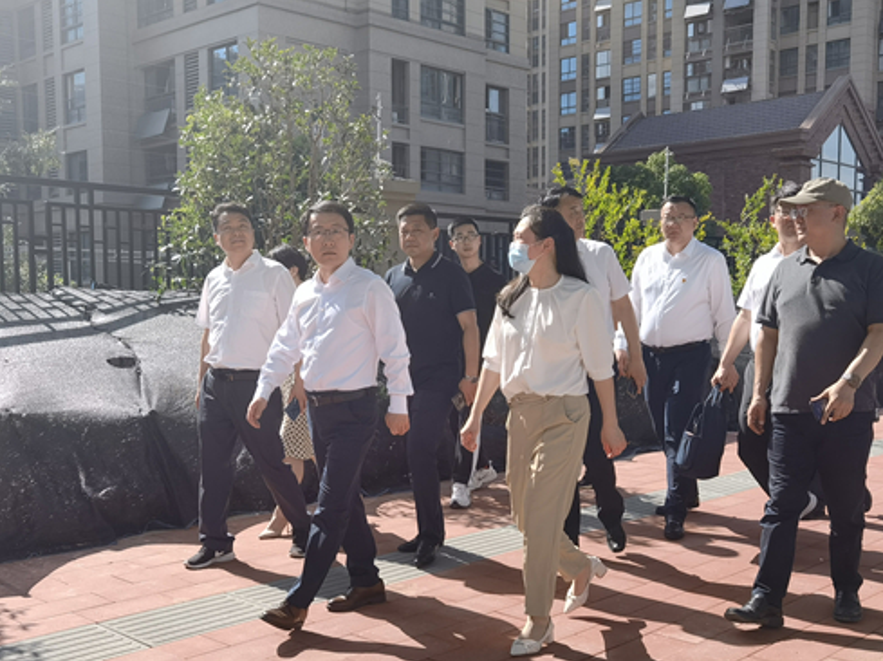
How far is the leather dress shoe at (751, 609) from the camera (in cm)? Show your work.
Opposite edges: (724, 612), (783, 620)
Actual size parallel to the image plane: about 23.2 cm
Size in pixels = sqrt((783 - 724)^2 + (620 - 612)^2) = 60 px
Focal length: about 1050 px
Distance = focal length * actual size / size in pixels = 1050 * 23.2 / 60 = 406.0 cm
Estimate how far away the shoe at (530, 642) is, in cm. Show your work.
Opposite edges: (513, 640), (553, 640)
Actual size parallel to the image plane: about 14.7 cm
Size in pixels = 553 - 513 = 40 px
Distance = focal length * actual size / size in pixels = 1050 * 14.7 / 40 = 385.9 cm
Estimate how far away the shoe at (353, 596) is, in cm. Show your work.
Opposite edges: (327, 607), (385, 589)
Actual size parallel to the image plane: about 26.4 cm
Size in pixels = sqrt((385 - 327)^2 + (607 - 589)^2) = 61 px
Distance = focal length * actual size / size in pixels = 1050 * 26.4 / 61 = 454.4 cm
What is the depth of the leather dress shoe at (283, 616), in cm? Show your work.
Opposite edges: (263, 612), (303, 625)
Actual size parallel to the image plane: about 15.8 cm
Size in pixels = sqrt((303 - 263)^2 + (625 - 612)^2) = 42 px
Distance = focal length * actual size / size in pixels = 1050 * 15.8 / 42 = 395.0 cm
